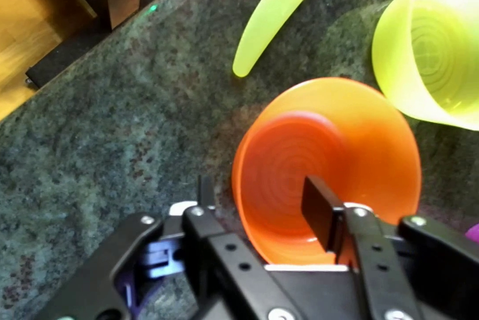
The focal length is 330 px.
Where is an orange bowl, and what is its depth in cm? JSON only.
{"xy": [329, 132], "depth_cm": 22.7}
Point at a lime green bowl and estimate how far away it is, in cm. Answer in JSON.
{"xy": [425, 43], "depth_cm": 24.8}
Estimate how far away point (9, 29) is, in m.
1.00
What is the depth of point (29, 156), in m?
0.20
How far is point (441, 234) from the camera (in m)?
0.11
